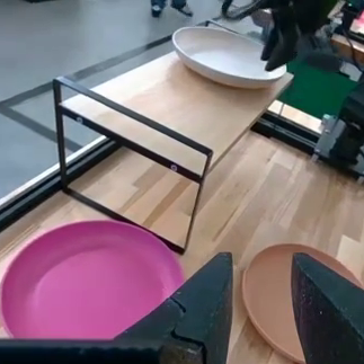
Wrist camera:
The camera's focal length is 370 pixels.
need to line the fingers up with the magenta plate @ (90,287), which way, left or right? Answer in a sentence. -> To center on the magenta plate @ (90,287), the arm must translate left.
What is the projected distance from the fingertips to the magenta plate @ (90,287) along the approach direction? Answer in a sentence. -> Projected onto the approach axis, the distance from the fingertips to the magenta plate @ (90,287) comes to 27.5 cm.
